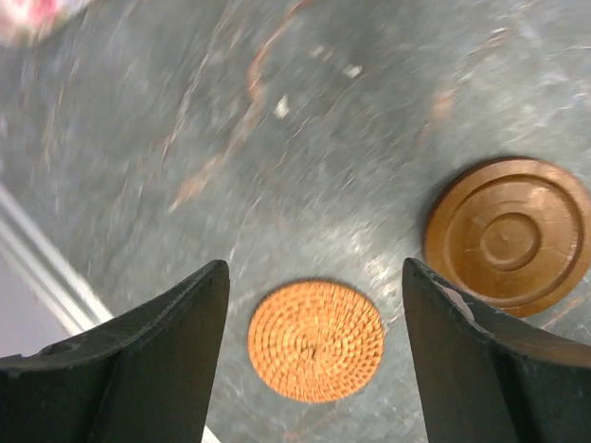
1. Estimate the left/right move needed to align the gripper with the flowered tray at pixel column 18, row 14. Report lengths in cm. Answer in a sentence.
Measured left/right from the fingertips, the flowered tray at pixel column 18, row 14 sits 17 cm left.
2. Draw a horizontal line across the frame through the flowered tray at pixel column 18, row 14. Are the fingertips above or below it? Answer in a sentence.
The fingertips appear below the flowered tray at pixel column 18, row 14 in the frame.
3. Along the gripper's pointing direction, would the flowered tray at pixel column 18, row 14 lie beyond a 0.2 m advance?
no
